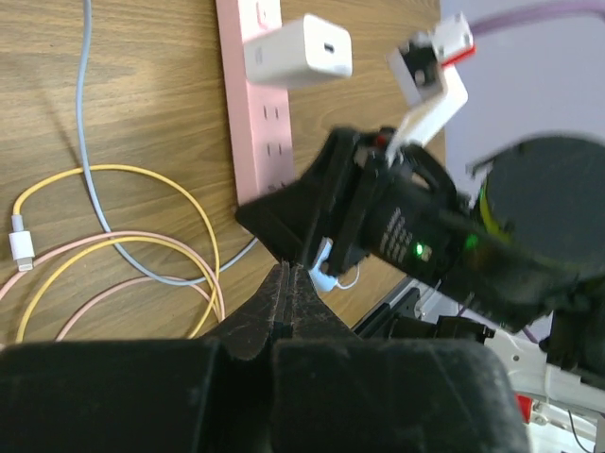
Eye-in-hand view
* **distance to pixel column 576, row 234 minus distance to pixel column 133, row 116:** -11 cm.
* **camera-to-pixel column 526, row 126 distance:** 62 cm.
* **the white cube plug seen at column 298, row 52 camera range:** 23 cm.
